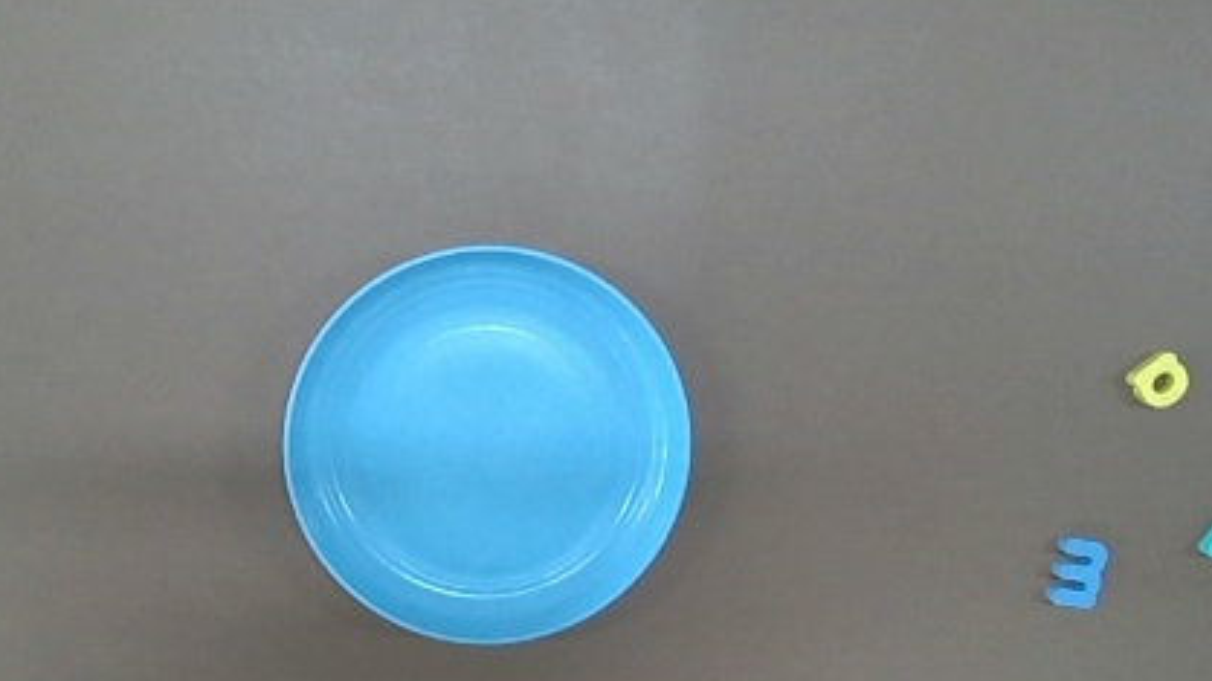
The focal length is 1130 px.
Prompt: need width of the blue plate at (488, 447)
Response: 19.7 centimeters

